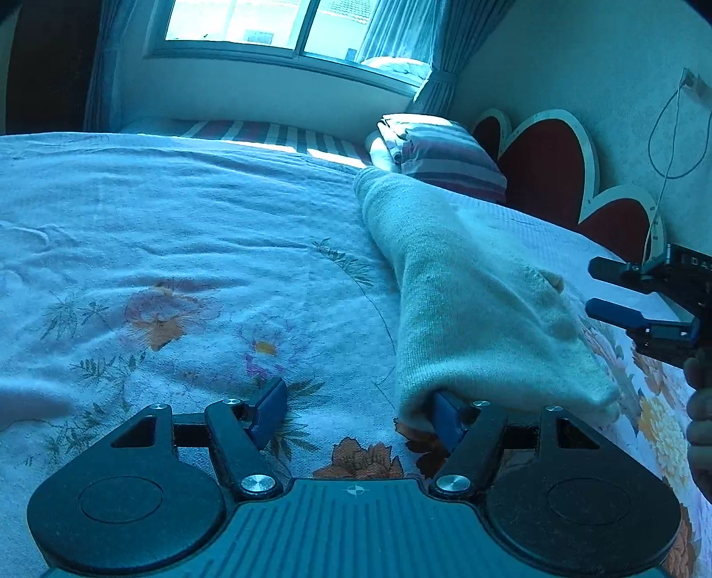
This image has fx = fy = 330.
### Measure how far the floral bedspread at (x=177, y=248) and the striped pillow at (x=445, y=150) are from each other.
approx. 1.27 m

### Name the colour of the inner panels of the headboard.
Dark red

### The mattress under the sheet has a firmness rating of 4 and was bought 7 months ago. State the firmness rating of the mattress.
4

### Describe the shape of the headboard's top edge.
It has rounded, heart-like lobes with curved borders.

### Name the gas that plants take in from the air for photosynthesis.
Plants take in carbon dioxide for photosynthesis.

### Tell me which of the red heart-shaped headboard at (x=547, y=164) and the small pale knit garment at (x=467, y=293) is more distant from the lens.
the red heart-shaped headboard

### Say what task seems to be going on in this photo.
A gripper seems to be folding or handling a soft piece of cloth on a bed.

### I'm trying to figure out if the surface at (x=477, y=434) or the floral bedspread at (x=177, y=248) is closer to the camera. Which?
the surface at (x=477, y=434)

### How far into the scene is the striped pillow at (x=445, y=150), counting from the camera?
approx. 1.22 m

